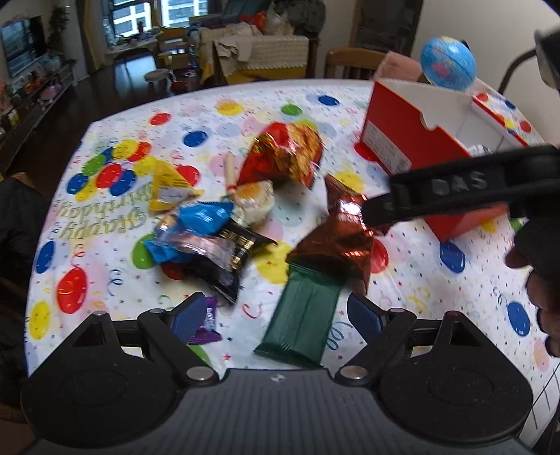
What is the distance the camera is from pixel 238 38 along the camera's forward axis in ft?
4.758

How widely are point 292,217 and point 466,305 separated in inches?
8.47

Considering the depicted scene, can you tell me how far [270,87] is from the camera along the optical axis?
492mm

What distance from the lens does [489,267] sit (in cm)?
24.7

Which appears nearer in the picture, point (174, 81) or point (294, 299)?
point (294, 299)

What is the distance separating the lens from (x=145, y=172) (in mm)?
310

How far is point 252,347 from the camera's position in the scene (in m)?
0.193

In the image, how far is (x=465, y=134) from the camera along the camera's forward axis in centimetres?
41.5

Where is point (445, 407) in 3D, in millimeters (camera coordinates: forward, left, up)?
(40, -38, -39)

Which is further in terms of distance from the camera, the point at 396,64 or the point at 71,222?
the point at 396,64

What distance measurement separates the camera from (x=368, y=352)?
0.225 feet

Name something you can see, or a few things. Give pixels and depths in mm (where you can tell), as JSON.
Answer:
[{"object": "small purple candy", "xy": [207, 324]}, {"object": "green flat packet", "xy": [299, 317], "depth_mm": 200}]

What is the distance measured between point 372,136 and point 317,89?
0.791 feet

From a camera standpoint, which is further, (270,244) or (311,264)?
(270,244)

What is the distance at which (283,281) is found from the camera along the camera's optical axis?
231mm

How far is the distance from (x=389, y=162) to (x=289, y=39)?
70.68 inches

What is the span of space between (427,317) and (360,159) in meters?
0.232

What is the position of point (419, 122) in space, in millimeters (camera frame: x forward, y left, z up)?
(250, -164, 128)
